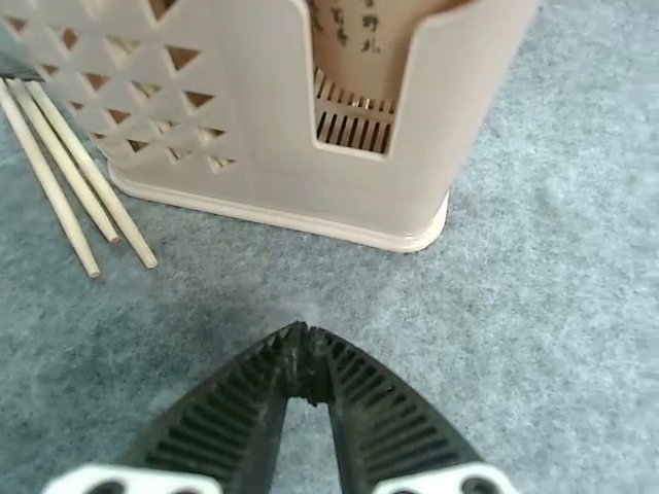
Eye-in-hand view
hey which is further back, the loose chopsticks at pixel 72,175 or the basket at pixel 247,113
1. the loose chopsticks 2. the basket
1

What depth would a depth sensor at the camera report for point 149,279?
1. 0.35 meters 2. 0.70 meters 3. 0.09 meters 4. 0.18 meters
4

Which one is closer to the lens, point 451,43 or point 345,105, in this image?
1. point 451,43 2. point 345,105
1

